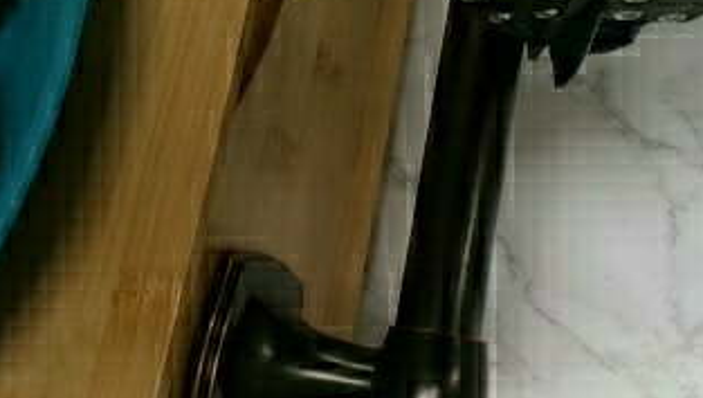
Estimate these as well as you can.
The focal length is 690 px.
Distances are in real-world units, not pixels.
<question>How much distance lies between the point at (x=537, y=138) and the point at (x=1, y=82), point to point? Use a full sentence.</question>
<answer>distance from the point at (x=537, y=138) to the point at (x=1, y=82) is roughly 18 cm</answer>
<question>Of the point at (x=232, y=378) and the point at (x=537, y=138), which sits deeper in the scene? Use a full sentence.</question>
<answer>Between the point at (x=232, y=378) and the point at (x=537, y=138), the greater distance from the camera belongs to the point at (x=537, y=138).</answer>
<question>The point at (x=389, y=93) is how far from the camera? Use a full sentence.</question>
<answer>Relative to the camera, the point at (x=389, y=93) sits at a depth of 26 cm.</answer>
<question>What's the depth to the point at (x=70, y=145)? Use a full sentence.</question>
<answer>From where the picture was taken, the point at (x=70, y=145) is about 15 cm away.</answer>
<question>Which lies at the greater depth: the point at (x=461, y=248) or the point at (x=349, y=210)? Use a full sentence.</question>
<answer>Out of the point at (x=461, y=248) and the point at (x=349, y=210), the one further from the camera is the point at (x=349, y=210).</answer>
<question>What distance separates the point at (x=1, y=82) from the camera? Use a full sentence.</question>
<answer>Relative to the camera, the point at (x=1, y=82) sits at a depth of 14 cm.</answer>
